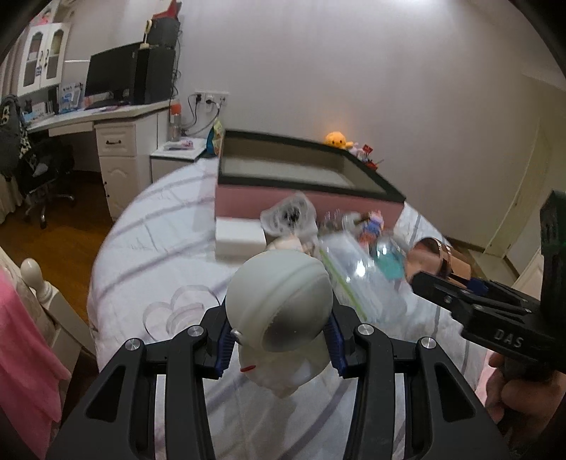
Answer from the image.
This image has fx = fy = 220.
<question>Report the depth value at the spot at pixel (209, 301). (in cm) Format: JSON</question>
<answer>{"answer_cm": 16}</answer>
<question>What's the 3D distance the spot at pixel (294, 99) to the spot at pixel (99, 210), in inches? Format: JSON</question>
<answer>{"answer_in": 63}</answer>
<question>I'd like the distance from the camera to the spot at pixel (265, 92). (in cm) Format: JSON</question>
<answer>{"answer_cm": 122}</answer>
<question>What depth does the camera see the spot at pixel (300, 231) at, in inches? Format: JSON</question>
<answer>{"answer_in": 9}</answer>
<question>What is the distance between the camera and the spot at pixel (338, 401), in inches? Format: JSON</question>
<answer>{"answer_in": 5}</answer>
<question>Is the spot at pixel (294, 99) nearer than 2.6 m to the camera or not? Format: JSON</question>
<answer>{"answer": true}</answer>
